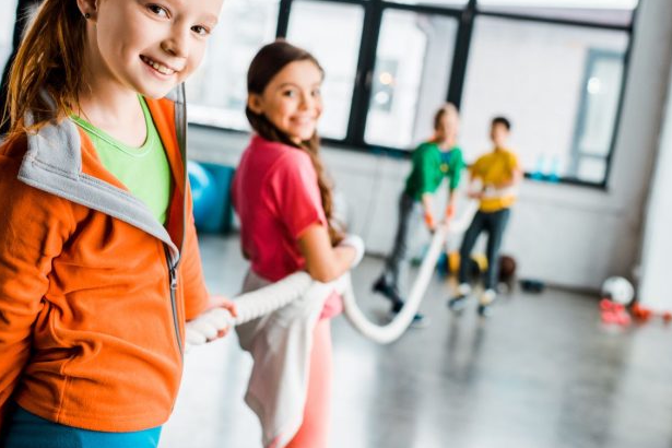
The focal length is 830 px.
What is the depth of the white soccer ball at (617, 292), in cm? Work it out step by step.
Opposite edges: (600, 291), (635, 291)
Physical size ~ 27.6 cm
Size in the image = 635 - 600 = 35 px
Distance from the camera = focal length * physical size / size in the image = 830 * 27.6 / 35 = 654.5 cm
